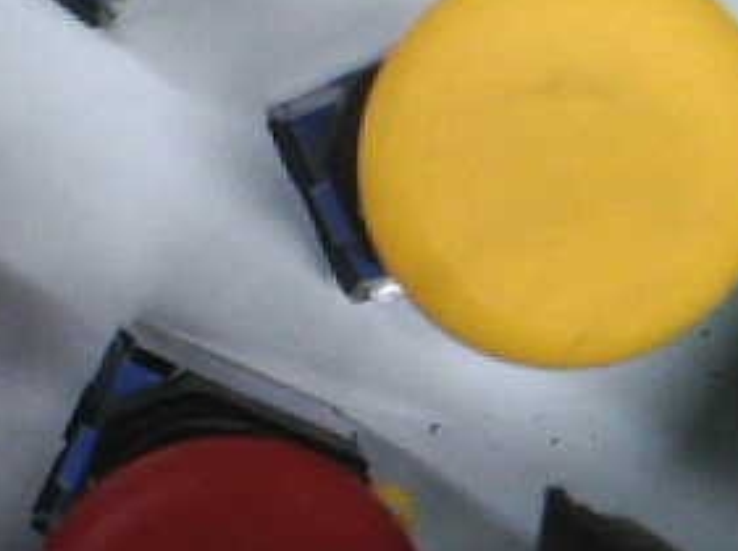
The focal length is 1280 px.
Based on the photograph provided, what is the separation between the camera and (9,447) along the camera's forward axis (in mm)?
186

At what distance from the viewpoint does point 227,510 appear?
0.116 meters

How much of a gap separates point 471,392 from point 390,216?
8.4 cm

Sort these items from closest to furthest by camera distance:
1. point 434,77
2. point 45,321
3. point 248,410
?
point 434,77 → point 248,410 → point 45,321

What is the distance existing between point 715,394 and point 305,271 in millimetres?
66

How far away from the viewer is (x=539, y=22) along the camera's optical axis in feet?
0.382

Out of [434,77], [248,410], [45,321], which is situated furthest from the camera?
[45,321]

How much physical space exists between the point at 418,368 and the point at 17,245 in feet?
0.205

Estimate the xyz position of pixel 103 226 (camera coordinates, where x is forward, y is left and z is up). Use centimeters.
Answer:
(18.5, 3.9, 0.7)

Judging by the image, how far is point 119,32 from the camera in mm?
183

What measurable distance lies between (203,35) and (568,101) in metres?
0.081

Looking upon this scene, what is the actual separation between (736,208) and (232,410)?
2.39 inches

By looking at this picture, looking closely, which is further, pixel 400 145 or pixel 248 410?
pixel 248 410

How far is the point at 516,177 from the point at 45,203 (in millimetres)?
89

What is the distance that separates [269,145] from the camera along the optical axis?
188mm

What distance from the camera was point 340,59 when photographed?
0.188 m

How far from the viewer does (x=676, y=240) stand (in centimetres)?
12.0

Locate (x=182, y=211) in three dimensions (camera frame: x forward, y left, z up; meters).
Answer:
(0.187, 0.027, 0.009)

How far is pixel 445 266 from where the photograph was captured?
4.62 inches

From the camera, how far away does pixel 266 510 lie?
0.116 m

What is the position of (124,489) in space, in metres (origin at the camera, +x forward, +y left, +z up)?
(0.115, 0.022, -0.020)

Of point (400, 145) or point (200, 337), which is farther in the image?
point (200, 337)

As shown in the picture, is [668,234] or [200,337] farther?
[200,337]
